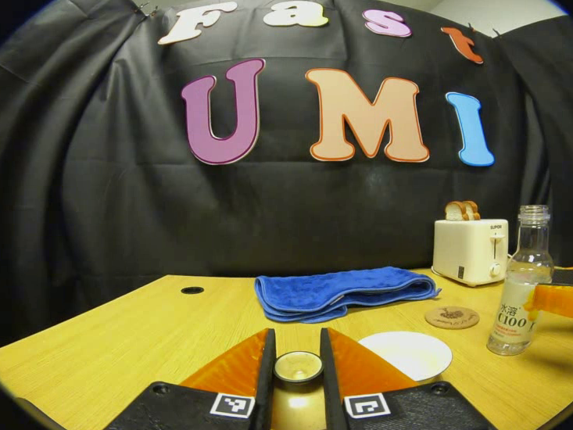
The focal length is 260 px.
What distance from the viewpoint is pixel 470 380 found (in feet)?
0.466

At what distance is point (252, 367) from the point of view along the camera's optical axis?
0.311 feet

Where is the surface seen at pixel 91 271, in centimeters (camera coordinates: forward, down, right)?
(58.9, 19.4, -61.5)

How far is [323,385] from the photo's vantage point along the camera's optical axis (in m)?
0.087

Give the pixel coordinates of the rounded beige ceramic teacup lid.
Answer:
(299, 409)

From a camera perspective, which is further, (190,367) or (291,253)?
(291,253)

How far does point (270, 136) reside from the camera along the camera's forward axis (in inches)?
25.16

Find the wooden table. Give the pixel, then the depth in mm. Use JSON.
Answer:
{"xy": [111, 358], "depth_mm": 200}

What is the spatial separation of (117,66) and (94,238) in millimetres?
670

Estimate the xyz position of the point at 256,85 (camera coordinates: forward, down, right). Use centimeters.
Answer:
(60.8, -40.8, -8.8)

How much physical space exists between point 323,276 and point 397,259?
0.825 ft

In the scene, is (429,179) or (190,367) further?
(429,179)

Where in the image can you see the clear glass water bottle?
(523, 288)

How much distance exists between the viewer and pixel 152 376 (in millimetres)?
187

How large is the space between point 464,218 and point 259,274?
0.563 meters

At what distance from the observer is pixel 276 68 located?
64.0cm

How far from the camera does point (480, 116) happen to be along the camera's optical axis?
60.3cm

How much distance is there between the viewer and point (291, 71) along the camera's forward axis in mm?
637

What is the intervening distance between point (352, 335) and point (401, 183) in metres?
0.491

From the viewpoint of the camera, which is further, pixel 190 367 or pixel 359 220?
pixel 359 220
